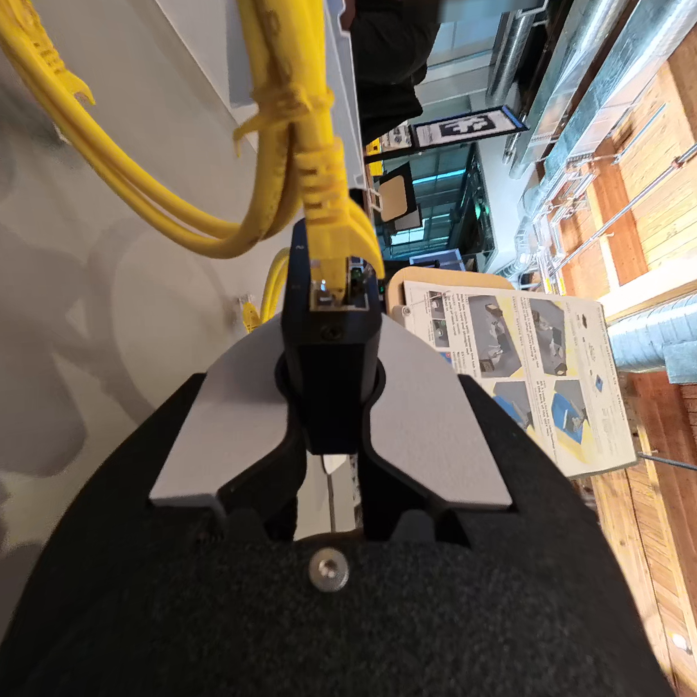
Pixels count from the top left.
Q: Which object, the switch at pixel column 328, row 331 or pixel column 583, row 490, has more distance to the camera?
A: pixel column 583, row 490
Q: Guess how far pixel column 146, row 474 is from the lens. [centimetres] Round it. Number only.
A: 6
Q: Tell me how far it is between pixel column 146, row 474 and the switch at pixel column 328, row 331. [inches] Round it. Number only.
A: 2
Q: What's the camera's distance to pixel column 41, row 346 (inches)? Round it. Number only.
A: 4
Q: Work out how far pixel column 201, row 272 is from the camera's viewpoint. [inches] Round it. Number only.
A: 8
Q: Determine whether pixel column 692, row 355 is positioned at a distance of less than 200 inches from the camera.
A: yes
